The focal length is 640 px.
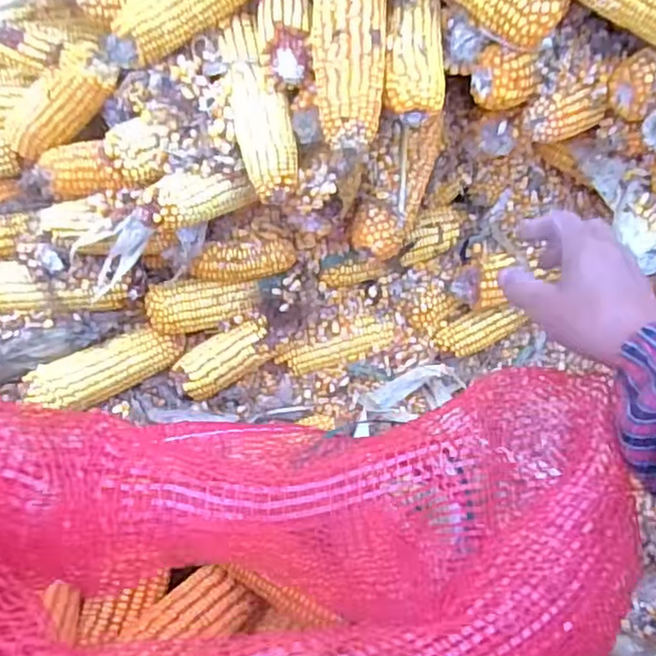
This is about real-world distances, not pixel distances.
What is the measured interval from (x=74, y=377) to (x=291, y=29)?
366mm

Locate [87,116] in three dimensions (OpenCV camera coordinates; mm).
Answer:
(-202, -175, 562)

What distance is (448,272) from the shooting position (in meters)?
0.650

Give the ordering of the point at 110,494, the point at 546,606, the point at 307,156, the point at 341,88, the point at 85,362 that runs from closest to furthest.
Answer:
the point at 546,606, the point at 110,494, the point at 341,88, the point at 307,156, the point at 85,362

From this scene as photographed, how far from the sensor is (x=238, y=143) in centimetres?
52.0

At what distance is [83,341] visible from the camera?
0.630 meters

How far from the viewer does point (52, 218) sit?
1.900 ft

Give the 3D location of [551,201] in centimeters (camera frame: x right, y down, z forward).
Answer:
(22.0, -12.2, 63.8)

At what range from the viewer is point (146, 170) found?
0.524 m

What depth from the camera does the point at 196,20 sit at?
512 mm

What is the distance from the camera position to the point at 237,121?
51.5cm

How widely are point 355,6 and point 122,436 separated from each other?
337 mm

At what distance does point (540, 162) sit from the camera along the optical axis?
0.638 m

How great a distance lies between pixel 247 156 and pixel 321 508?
0.306 m

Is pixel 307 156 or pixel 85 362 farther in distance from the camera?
pixel 85 362

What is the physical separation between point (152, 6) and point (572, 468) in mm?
444

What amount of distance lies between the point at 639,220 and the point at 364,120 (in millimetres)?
258

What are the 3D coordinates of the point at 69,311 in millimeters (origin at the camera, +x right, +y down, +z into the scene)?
(-246, -13, 614)

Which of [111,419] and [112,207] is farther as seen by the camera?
[112,207]

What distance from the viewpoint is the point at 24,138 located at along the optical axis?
1.876 feet

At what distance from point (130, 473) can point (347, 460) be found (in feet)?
0.348

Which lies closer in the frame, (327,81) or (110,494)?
(110,494)

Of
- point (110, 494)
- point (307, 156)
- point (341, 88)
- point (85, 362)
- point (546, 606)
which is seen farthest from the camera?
point (85, 362)
